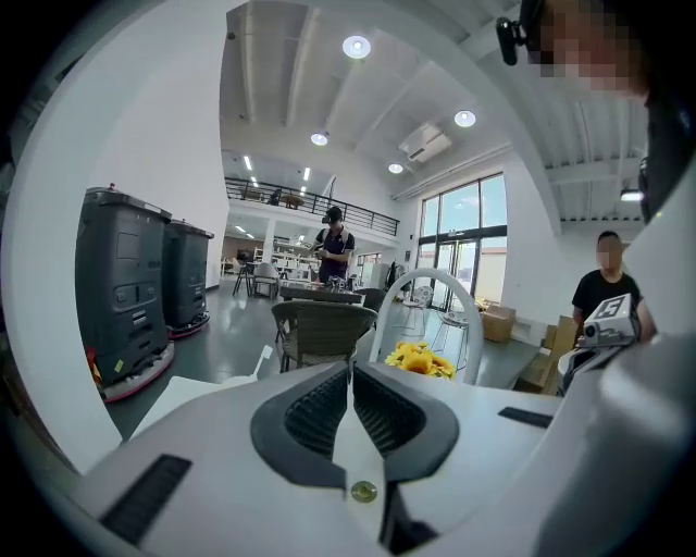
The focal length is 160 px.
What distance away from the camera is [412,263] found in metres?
5.987

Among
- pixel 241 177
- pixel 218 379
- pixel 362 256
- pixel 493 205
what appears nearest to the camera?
pixel 218 379

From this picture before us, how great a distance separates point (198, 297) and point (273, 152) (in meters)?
5.339

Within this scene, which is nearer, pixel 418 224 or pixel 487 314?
pixel 487 314

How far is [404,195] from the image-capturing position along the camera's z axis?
6068 millimetres

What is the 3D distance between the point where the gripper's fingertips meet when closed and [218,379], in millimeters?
1274

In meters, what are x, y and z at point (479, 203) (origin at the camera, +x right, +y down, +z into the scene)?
(3.804, -2.225, 3.813)

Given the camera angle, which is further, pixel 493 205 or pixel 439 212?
pixel 439 212

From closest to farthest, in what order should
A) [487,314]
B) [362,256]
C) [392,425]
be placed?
[392,425]
[487,314]
[362,256]

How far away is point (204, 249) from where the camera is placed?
1376mm

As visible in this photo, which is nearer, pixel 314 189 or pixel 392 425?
pixel 392 425

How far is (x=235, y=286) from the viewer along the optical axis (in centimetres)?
311.4

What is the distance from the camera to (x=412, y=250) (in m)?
6.017

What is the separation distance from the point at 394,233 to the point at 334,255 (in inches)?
223.65

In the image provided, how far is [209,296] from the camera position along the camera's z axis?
250.2cm

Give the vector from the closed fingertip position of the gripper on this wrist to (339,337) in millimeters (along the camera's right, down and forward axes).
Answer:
(-47, 195, 568)

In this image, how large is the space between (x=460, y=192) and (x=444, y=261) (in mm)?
2398

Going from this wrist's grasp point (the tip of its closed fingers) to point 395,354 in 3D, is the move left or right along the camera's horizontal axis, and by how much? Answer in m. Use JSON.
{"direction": "right", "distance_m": 0.112}

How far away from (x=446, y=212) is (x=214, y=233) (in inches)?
260.85

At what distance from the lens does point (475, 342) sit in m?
0.143

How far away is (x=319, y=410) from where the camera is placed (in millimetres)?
72

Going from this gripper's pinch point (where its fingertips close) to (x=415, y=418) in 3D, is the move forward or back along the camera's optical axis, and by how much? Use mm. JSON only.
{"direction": "back", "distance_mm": 56}

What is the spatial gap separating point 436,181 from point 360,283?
476.7 centimetres

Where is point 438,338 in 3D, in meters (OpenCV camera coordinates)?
(1.484, 0.978, 2.433)

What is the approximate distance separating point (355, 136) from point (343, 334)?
6.158m

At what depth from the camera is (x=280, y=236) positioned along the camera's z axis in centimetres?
569.6

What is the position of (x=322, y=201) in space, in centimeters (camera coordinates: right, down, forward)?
(-97.8, -288.6, 568.1)
